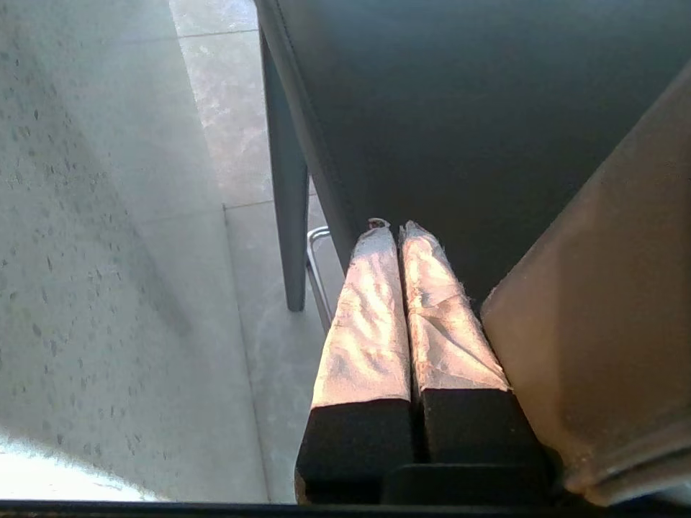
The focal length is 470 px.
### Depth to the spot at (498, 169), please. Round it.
Around 9 in

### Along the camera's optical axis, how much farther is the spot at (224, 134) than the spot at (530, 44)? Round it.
Around 30 in

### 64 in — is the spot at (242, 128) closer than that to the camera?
Yes

